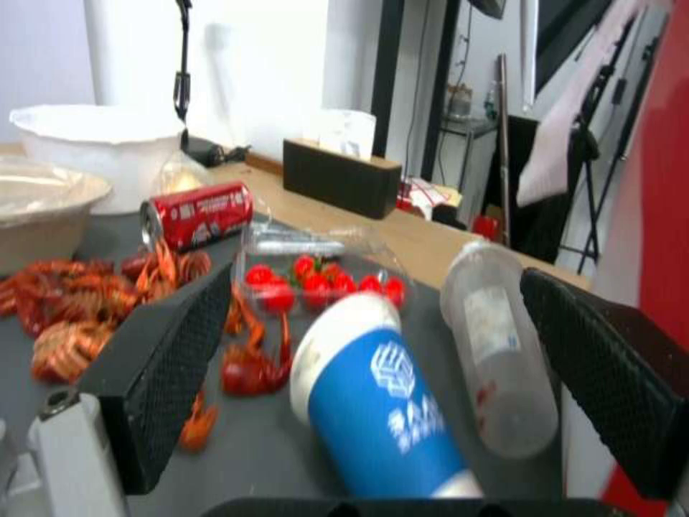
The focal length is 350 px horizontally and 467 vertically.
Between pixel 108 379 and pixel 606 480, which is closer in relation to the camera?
pixel 108 379

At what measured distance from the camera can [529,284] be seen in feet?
0.382

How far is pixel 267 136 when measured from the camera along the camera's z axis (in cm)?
84.2

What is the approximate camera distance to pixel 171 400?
8.2 centimetres

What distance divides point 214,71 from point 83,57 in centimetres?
57.9

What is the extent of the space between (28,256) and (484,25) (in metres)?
2.678

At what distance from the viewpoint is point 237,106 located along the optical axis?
0.907 m

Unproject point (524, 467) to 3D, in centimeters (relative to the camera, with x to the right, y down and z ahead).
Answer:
(13.9, 12.0, 26.8)

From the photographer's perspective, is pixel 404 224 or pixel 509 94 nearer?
pixel 404 224

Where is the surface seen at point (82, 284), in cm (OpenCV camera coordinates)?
(-25.0, 1.7, 32.9)

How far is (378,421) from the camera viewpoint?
19.6cm

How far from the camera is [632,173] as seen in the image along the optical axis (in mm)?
191

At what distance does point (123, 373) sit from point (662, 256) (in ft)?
0.658

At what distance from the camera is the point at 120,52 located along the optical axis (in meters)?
1.106

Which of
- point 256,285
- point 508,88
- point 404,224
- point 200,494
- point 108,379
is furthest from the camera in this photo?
point 508,88

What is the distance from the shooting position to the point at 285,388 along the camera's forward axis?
11.76 inches

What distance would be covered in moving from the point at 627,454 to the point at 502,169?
2.560 m
